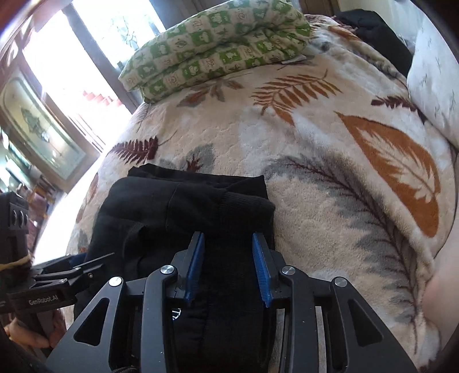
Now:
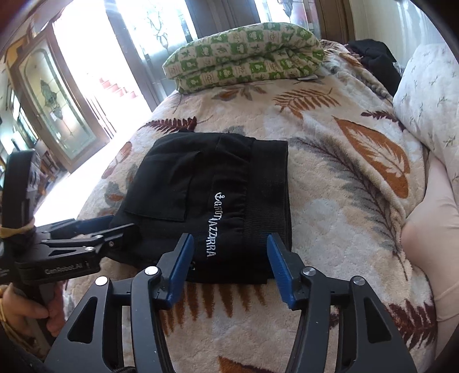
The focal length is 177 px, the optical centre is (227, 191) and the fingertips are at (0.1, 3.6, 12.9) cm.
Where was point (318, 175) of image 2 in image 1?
[322, 226]
